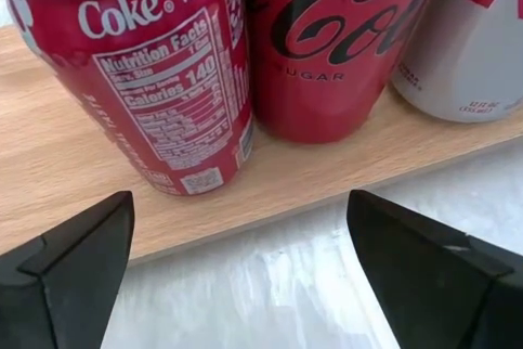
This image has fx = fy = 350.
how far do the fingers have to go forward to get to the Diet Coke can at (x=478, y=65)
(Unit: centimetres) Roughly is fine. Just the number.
5
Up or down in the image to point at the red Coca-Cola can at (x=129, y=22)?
up
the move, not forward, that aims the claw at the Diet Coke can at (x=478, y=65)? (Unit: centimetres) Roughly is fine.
10 to the right; 4 up
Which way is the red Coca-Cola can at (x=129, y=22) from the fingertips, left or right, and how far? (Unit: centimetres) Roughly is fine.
3 to the left
